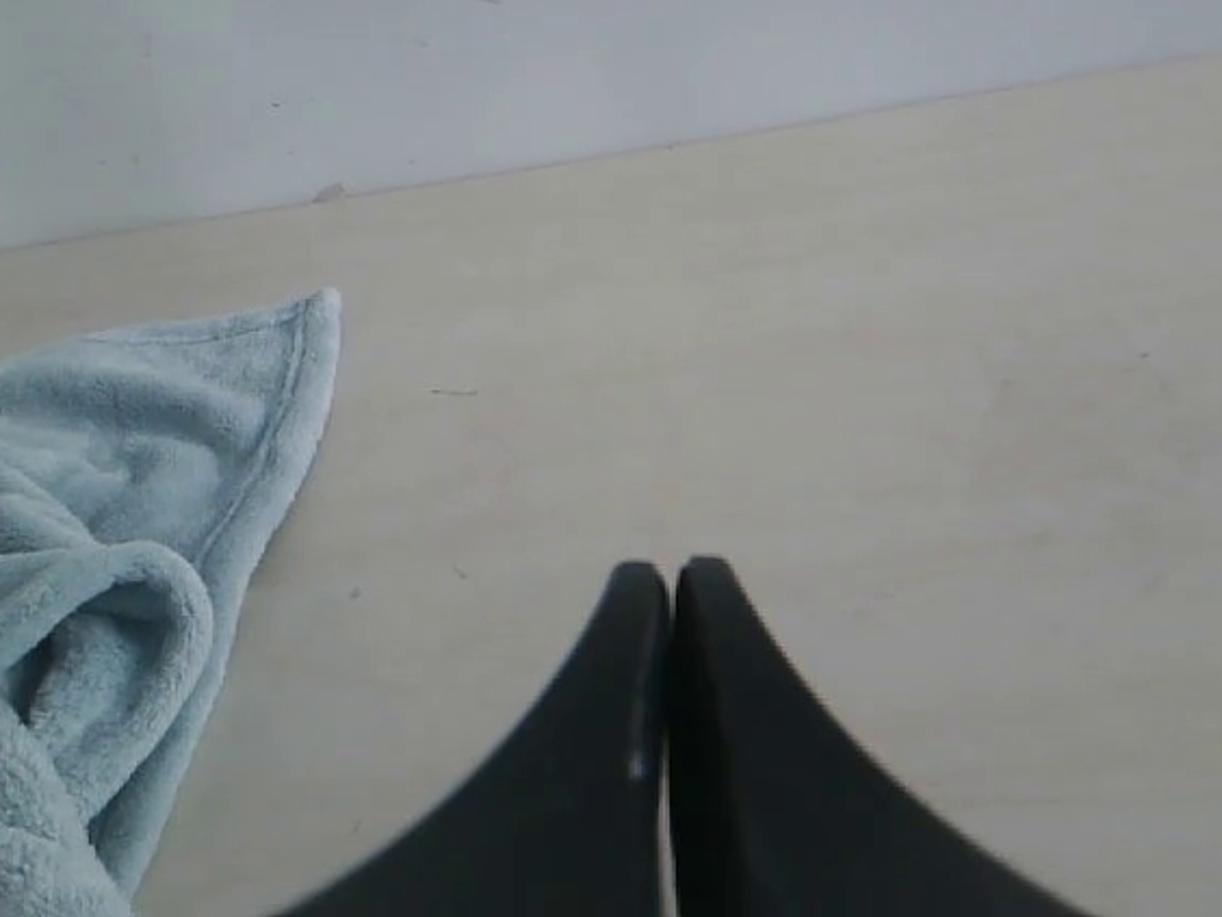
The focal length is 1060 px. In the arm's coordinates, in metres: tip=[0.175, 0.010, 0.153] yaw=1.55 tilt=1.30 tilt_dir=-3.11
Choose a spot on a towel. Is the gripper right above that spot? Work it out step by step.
Towel: at (122, 486)
Spot straight below the gripper: below the image
Offset right in the image ≈ -0.266 m
Offset up in the image ≈ 0.253 m
Image right, in the arm's axes = (cos(yaw), sin(yaw)) = (cos(1.55), sin(1.55)) = (0.021, 1.000)
Image up, in the arm's axes = (-sin(yaw), cos(yaw)) = (-1.000, 0.021)
Move = offset right × image right + offset up × image up = -0.266 × (0.021, 1.000) + 0.253 × (-1.000, 0.021) = (-0.259, -0.261) m
New position = tip + move = (0.175, 0.010) + (-0.259, -0.261) = (-0.084, -0.251) m
Distance to move = √((-0.259)² + (-0.261)²) = 0.368 m
Lined up (within 0.02 m)? 0.368 ≥ 0.02, so no
